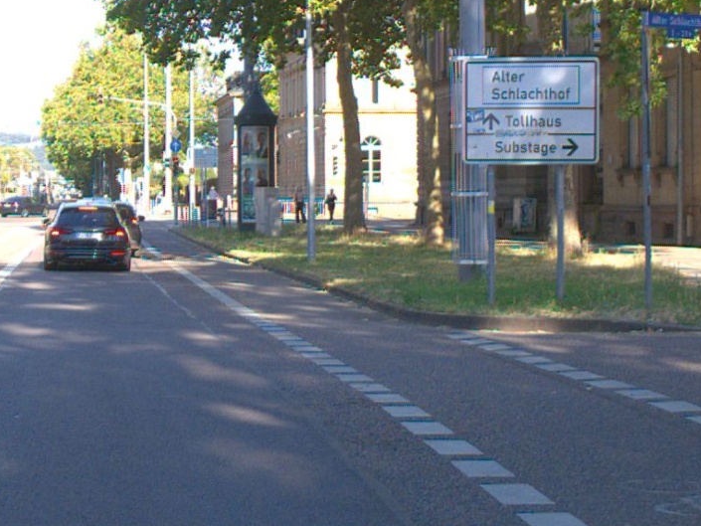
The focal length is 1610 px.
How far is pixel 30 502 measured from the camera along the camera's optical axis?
7.41 metres

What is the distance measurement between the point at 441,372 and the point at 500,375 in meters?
0.47

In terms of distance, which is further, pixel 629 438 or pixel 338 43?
pixel 338 43

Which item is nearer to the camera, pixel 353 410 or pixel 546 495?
pixel 546 495

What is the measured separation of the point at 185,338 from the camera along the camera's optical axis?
656 inches

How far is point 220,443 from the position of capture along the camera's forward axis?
9.20 m

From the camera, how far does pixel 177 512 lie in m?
7.32

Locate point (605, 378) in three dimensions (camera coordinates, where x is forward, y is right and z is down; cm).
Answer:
(1273, 194, 84)

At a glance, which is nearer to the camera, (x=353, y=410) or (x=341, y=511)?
(x=341, y=511)

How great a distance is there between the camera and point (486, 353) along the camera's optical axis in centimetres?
1529

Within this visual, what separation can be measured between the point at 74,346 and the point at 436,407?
568 cm

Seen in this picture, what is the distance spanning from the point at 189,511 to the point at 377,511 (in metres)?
0.86

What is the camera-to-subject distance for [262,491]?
7.86 meters

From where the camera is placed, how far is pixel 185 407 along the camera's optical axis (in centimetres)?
1088

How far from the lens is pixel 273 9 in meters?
46.8

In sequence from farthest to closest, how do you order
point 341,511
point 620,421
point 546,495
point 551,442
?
1. point 620,421
2. point 551,442
3. point 546,495
4. point 341,511

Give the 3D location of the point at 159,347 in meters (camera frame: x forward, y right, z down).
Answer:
(15.63, -1.86, 0.79)

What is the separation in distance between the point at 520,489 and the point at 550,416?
2.63 metres

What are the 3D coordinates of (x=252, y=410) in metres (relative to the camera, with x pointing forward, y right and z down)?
(10.65, -0.65, 0.92)

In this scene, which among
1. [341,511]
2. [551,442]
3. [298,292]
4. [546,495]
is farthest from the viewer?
[298,292]

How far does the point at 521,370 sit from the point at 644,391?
1.92 metres

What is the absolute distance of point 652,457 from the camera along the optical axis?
903 cm

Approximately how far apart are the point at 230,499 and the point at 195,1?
46700mm
